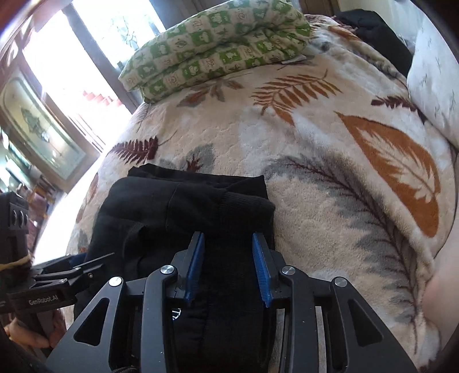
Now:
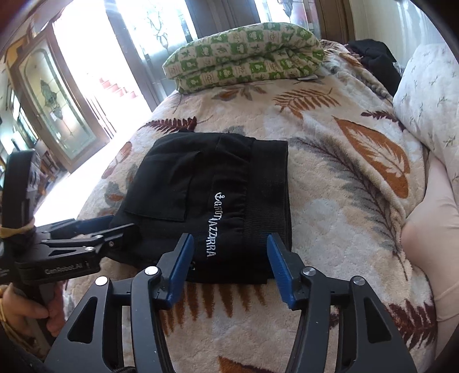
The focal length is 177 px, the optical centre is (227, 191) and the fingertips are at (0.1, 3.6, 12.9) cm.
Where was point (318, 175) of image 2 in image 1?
[322, 226]
